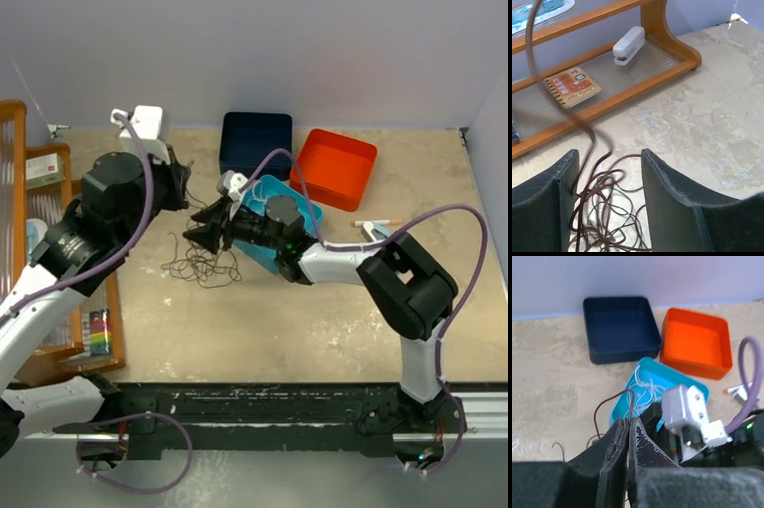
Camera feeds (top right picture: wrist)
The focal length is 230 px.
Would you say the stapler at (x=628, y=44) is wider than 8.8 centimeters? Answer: No.
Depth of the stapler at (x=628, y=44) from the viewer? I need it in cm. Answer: About 45.9 centimeters from the camera.
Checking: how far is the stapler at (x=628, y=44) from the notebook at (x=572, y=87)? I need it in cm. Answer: Estimated: 14.4 centimeters.
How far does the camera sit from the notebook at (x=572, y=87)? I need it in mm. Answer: Maybe 434 millimeters.
